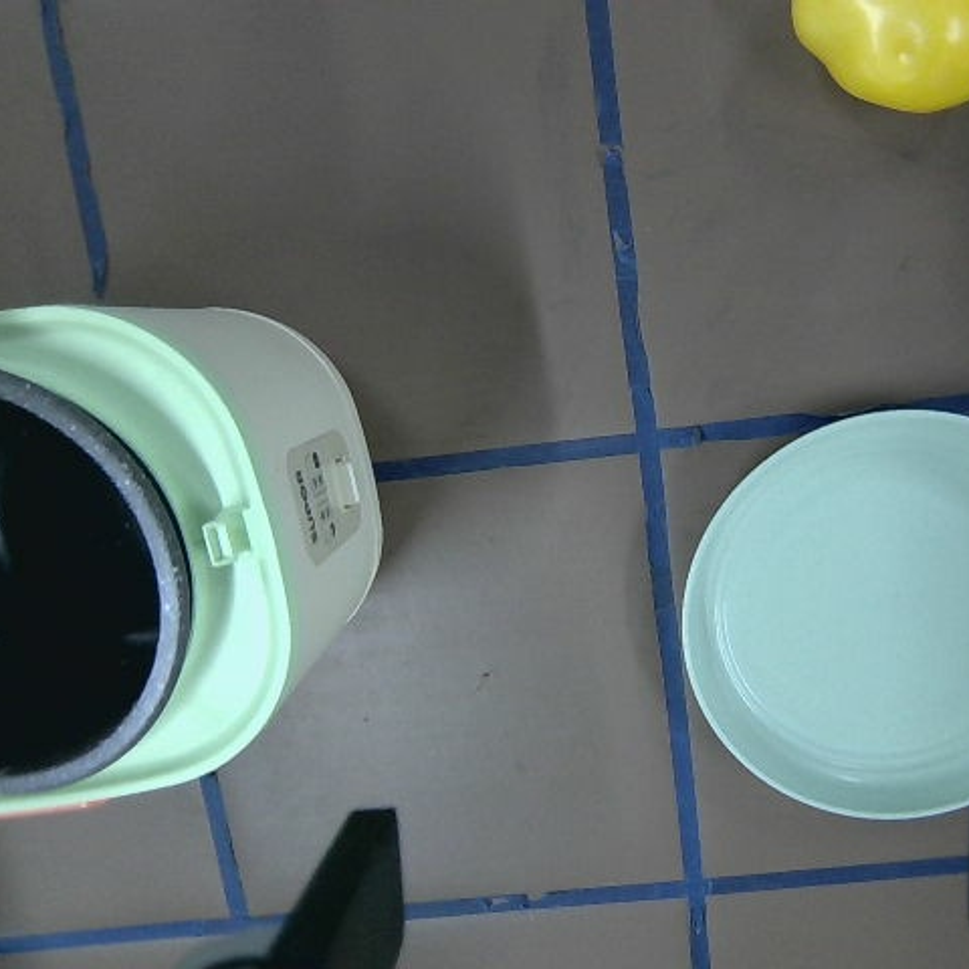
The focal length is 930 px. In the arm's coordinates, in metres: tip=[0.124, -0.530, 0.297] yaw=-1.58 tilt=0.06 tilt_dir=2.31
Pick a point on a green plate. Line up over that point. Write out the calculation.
Green plate: at (899, 614)
Going straight down, the gripper lands at: (665, 521)
Error right in the image ~ 0.112 m
Error up in the image ~ -0.046 m
Image right, in the arm's axes = (cos(yaw), sin(yaw)) = (cos(-1.58), sin(-1.58)) = (-0.009, -1.000)
Image up, in the arm's axes = (-sin(yaw), cos(yaw)) = (1.000, -0.009)
Move = error right * image right + error up * image up = 0.112 * (-0.009, -1.000) + (-0.046) * (1.000, -0.009) = (-0.047, -0.112) m
New position = tip + move = (0.124, -0.530) + (-0.047, -0.112) = (0.077, -0.642) m
Distance to move = sqrt((-0.047)**2 + (-0.112)**2) = 0.121 m
Lined up before moving (within 0.02 m)? 0.121 >= 0.02, so no
